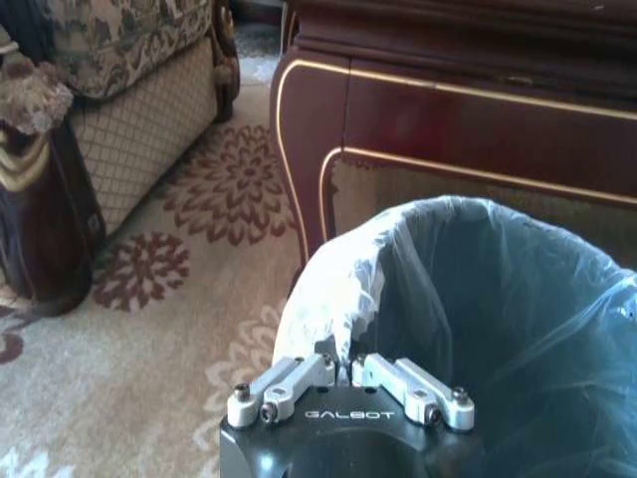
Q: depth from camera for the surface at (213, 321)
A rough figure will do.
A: 28 inches
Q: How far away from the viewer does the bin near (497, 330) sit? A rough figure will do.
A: 10 inches
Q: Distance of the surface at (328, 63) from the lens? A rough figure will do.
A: 18 inches
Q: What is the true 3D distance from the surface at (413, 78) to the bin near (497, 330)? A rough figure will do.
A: 12 inches
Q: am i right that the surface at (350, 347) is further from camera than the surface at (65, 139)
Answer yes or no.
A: no
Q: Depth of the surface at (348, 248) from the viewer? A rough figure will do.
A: 9 inches
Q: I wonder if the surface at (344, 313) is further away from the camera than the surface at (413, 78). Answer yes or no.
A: no
